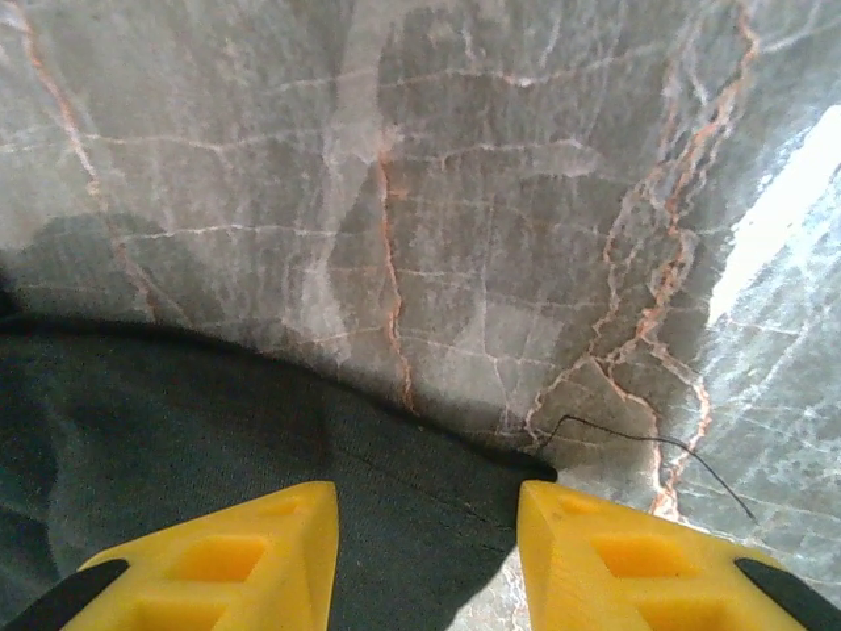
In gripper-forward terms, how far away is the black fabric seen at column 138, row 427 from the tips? The black fabric seen at column 138, row 427 is 1.4 cm ahead.
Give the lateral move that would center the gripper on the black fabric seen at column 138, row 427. 5.8 cm left.
